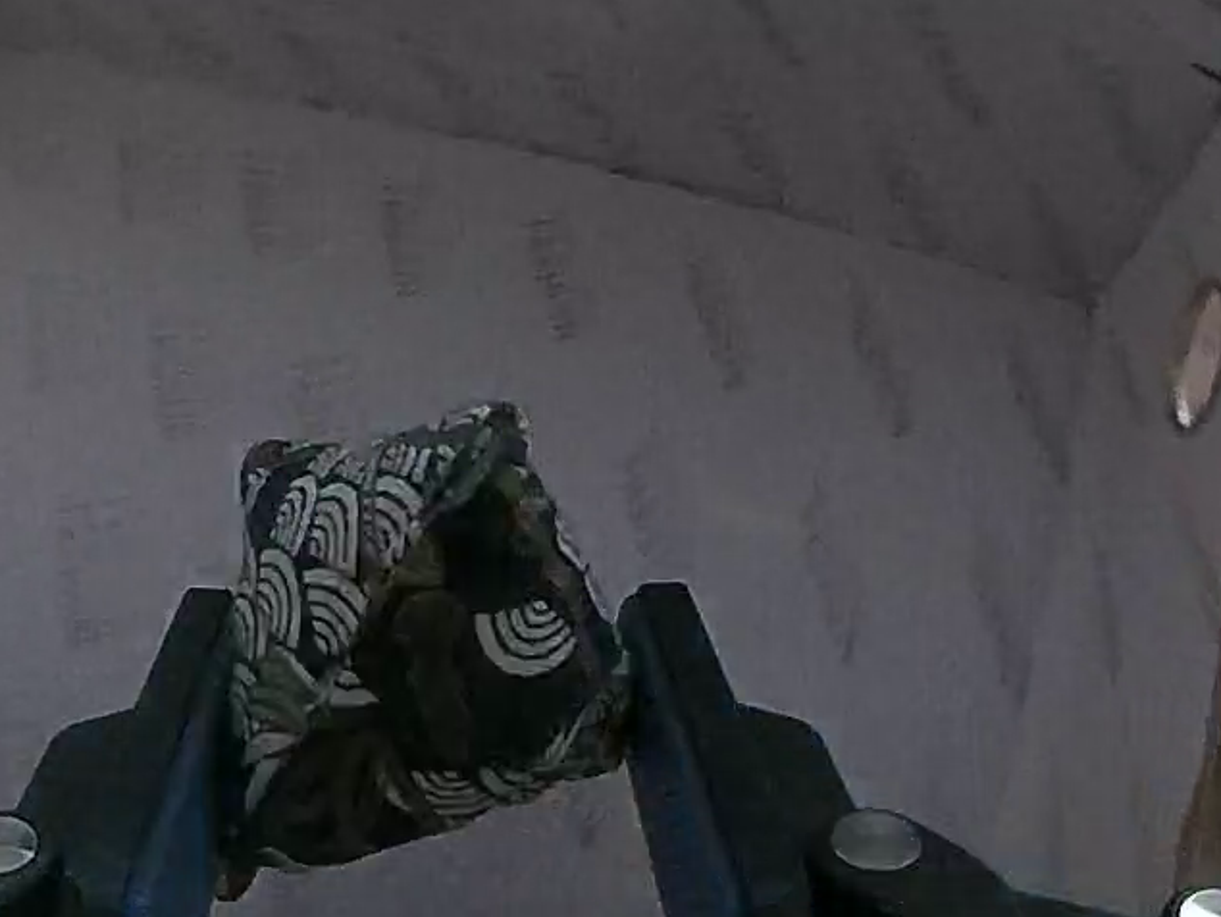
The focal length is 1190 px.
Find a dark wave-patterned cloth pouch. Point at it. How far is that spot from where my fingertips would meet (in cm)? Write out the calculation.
Where the fingertips would meet: pixel (451, 644), depth ≈ 12.9 cm
Dark wave-patterned cloth pouch: pixel (422, 642), depth ≈ 9.5 cm
Ahead = object depth - fingertip depth = 9.5 - 12.9 = -3.4 cm
Right of the fingertips ≈ -0.3 cm
Down from the fingertips ≈ -1.0 cm
Straight-line distance = sqrt(ahead^2 + right^2 + down^2) = sqrt((-3.4)^2 + (-0.3)^2 + (-1.0)^2) = 3.6 cm
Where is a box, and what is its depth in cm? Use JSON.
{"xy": [634, 372], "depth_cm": 18.1}
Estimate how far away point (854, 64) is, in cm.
15.9
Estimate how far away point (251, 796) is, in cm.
9.5
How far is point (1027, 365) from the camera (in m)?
0.175
